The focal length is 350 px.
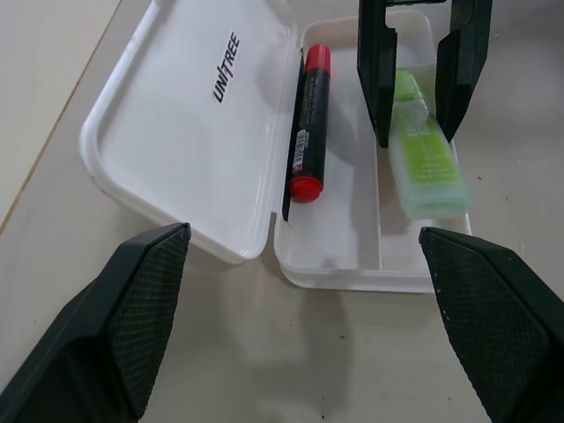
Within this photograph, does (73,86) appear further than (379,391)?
Yes

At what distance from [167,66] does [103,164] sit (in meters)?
0.060

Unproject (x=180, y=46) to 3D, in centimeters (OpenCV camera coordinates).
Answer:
(-4.6, -7.5, 15.6)

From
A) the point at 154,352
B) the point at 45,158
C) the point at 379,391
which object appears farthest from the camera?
the point at 45,158

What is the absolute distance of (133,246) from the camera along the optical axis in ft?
0.252

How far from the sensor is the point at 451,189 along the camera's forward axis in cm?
13.7

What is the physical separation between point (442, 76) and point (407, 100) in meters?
0.019

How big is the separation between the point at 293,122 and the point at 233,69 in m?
0.047

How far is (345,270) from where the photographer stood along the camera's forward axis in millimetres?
157

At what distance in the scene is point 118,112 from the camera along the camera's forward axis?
0.121 metres

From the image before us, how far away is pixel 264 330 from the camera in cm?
16.4

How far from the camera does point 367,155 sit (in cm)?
20.1

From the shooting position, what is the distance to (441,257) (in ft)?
0.301

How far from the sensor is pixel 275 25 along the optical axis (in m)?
0.239

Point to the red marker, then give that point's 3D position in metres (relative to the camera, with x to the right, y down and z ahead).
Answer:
(307, 124), at (0.015, -0.051, 0.202)

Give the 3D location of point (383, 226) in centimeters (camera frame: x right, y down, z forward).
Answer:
(5.0, 0.7, 17.3)

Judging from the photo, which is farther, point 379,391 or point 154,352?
point 379,391

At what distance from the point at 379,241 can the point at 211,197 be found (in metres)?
0.083
